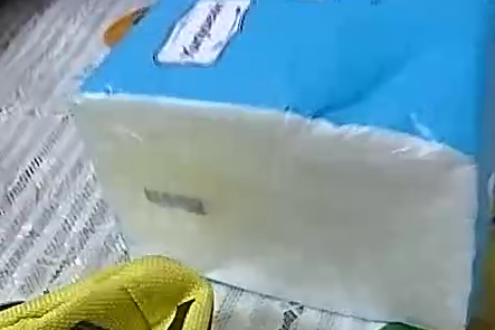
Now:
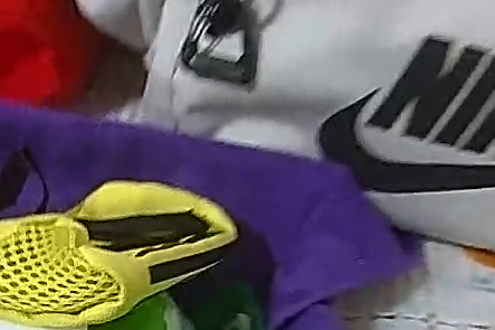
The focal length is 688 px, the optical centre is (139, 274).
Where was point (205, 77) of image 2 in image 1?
out of view
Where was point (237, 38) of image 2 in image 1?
out of view
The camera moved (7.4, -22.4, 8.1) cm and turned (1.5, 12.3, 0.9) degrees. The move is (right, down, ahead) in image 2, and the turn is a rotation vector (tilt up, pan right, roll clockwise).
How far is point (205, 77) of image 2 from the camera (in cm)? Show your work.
In image 1: out of view, so can't triangulate
Estimated depth ~ 27.2 cm
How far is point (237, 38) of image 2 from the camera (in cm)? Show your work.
In image 1: out of view, so can't triangulate
Estimated depth ~ 25.8 cm
